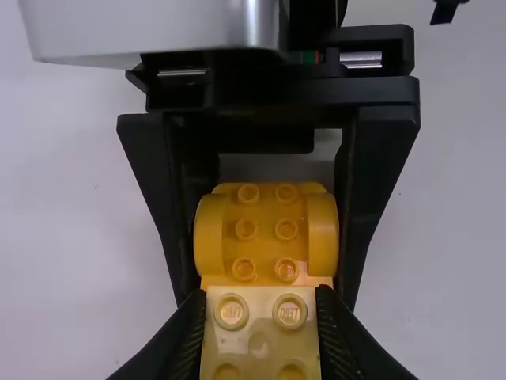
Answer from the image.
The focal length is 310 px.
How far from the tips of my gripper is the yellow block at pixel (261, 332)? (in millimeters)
8

